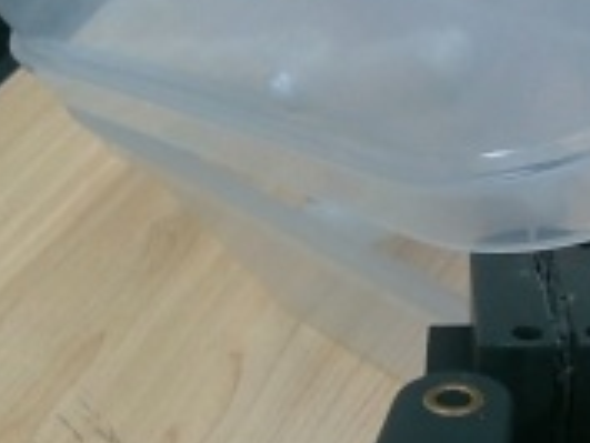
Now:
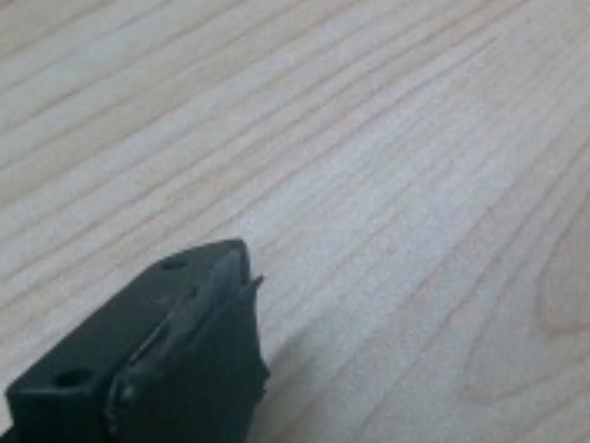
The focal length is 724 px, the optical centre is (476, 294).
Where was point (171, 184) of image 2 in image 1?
out of view
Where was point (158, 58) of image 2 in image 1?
out of view
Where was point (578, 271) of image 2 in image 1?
out of view
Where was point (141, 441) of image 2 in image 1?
on the gripper
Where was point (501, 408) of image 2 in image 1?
out of view
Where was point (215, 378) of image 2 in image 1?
on the gripper
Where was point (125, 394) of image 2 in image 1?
on the gripper
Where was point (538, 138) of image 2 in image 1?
out of view
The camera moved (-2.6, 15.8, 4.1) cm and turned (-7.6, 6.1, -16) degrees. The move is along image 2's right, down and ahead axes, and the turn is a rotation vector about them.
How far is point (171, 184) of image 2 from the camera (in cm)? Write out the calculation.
Match in image 1: out of view, so can't triangulate
Depth ≈ 11.6 cm
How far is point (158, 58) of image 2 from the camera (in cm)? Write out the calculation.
Match in image 1: out of view, so can't triangulate
Depth ≈ 12.7 cm
